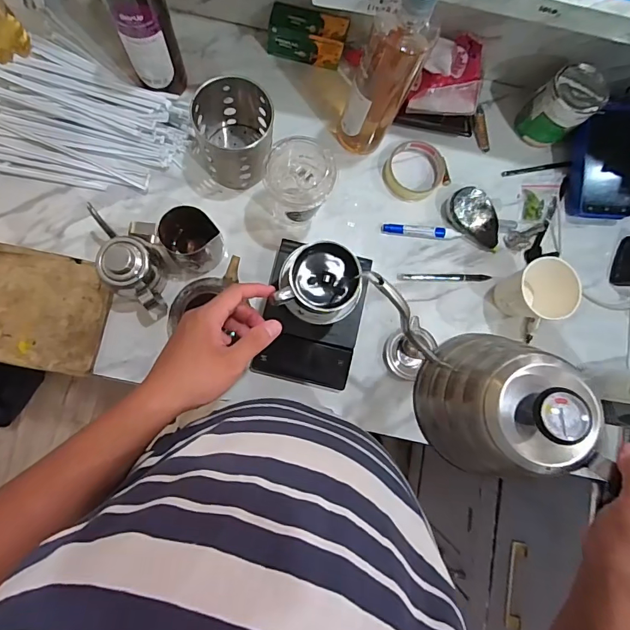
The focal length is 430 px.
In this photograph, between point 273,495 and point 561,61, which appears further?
point 561,61

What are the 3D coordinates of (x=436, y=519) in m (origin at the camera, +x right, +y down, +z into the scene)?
(0.275, 0.467, 1.064)

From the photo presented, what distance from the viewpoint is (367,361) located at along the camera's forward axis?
61.4cm

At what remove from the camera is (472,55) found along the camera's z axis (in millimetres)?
580

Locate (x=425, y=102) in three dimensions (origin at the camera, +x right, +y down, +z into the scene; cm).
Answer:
(15.7, -30.7, 60.5)

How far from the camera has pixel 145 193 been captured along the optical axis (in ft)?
1.954

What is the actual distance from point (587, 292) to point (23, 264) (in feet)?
2.660

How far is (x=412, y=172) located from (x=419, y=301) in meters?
0.203

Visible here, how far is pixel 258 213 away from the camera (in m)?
0.617

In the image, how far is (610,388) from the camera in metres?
0.551

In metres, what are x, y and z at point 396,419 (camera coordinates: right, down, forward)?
(0.107, 0.137, 0.604)

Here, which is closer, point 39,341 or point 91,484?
point 91,484

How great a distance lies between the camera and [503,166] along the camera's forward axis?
0.657 metres

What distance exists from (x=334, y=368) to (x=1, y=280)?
47.1cm

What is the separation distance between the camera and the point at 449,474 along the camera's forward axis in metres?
1.059

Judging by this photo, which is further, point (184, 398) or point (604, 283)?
point (604, 283)

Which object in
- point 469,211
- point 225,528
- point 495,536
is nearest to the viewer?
point 225,528

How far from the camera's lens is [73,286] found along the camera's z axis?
0.568m

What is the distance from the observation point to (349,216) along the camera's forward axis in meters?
0.631

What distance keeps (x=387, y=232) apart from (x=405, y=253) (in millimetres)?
43

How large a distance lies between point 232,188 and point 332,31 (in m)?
0.270

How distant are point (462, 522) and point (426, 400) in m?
0.730

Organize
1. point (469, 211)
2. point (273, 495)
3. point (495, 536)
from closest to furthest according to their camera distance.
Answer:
point (273, 495), point (469, 211), point (495, 536)
